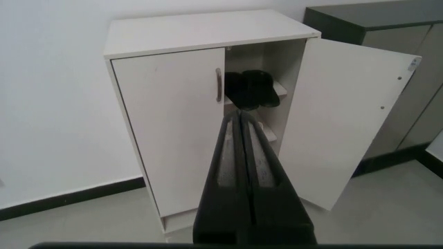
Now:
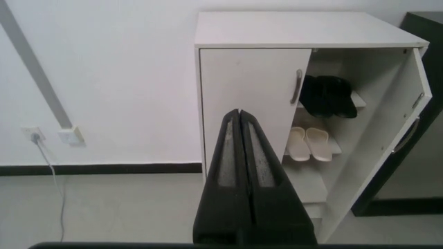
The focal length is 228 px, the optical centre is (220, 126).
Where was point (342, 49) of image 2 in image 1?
[260, 44]
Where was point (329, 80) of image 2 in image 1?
[252, 74]
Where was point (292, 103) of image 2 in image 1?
[218, 101]
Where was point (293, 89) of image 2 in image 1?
[216, 88]
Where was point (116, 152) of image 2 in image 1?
[48, 183]
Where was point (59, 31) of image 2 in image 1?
out of view
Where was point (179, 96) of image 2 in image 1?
[109, 111]
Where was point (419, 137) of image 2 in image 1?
hidden
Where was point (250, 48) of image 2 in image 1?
[164, 54]
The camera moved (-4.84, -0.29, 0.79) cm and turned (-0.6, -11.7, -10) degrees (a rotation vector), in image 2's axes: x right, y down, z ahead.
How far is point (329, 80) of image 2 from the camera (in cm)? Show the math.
Match in image 1: (252, 74)
Lens distortion: small
Corrected for the turn = (252, 74) rotated by (0.6, 11.7, 10) degrees = (311, 79)
Parallax in x = 311 - 329 = -18 px
Pixels from centre = 311 - 220 = 91 px
Depth = (focal length * move right - pixels from centre * move ahead) / parallax = (228 * (-4.84) - 91 * 0.79) / (-18) = (-1103.52 - 71.89) / (-18) = -1175.41 / (-18) = 65.3 cm
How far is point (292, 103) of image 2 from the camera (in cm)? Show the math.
Match in image 1: (218, 101)
Lens distortion: small
Corrected for the turn = (218, 101) rotated by (0.6, 11.7, 10) degrees = (270, 102)
Parallax in x = 270 - 292 = -22 px
Pixels from centre = 270 - 220 = 50 px
Depth = (focal length * move right - pixels from centre * move ahead) / parallax = (228 * (-4.84) - 50 * 0.79) / (-22) = (-1103.52 - 39.5) / (-22) = -1143.02 / (-22) = 52.0 cm
